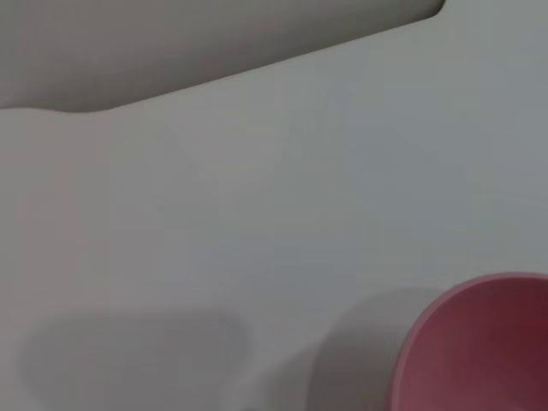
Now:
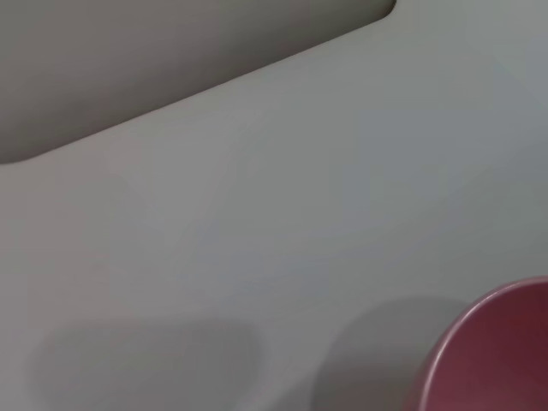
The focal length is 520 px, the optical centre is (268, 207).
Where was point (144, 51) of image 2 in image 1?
[213, 23]
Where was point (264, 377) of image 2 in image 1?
[305, 318]
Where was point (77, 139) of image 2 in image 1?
[141, 99]
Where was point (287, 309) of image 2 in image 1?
[328, 263]
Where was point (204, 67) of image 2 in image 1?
[262, 44]
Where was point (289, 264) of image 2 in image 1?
[332, 225]
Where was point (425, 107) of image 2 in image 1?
[466, 101]
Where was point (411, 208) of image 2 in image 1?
[447, 189]
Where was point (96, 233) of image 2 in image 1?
[160, 180]
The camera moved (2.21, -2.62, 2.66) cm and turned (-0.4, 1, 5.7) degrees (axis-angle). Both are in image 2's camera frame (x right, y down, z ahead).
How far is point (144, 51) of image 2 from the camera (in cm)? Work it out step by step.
Match in image 1: (213, 23)
Lens distortion: small
Without the rotation = (213, 23) rotated by (0.4, -1, -5.7) degrees = (185, 25)
Parallax in x = 185 - 144 = 41 px
Pixels from centre = 185 - 268 = -83 px
Depth = (focal length * move right - pixels from centre * move ahead) / parallax = (520 * 2.21 - (-83) * 2.66) / 41 = (1149.2 - (-220.78)) / 41 = 1369.98 / 41 = 33.4 cm
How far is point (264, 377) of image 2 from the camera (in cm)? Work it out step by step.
Match in image 1: (305, 318)
Lens distortion: small
Without the rotation = (305, 318) rotated by (0.4, -1, -5.7) degrees = (306, 310)
Parallax in y = 310 - 377 = -67 px
Pixels from centre = 310 - 207 = 103 px
Depth = (focal length * move down - pixels from centre * move ahead) / parallax = (520 * (-2.62) - 103 * 2.66) / (-67) = (-1362.4 - 273.98) / (-67) = -1636.38 / (-67) = 24.4 cm
